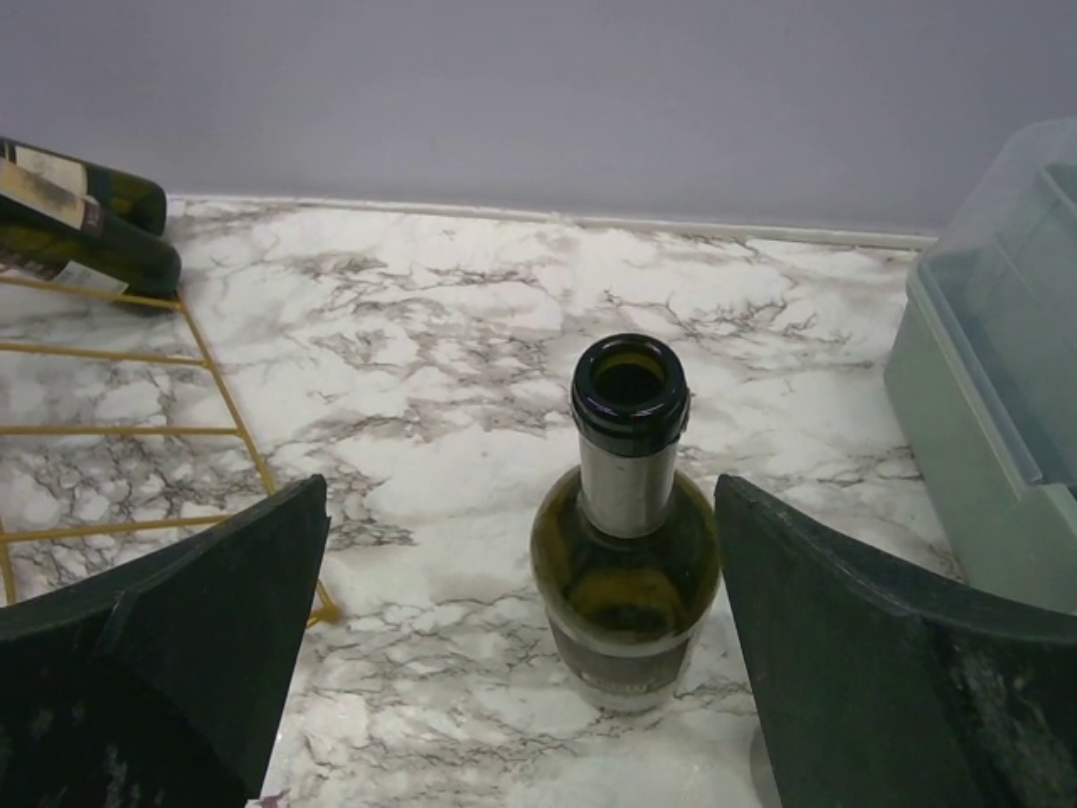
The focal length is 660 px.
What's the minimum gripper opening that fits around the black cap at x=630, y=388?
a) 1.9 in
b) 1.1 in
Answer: b)
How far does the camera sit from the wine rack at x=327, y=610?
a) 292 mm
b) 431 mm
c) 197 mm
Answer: b)
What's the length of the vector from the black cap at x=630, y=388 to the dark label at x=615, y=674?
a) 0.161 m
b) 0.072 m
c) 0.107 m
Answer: a)
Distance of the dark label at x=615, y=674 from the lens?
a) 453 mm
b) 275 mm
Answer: b)
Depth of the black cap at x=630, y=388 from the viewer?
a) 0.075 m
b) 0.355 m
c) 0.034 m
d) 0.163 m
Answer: d)
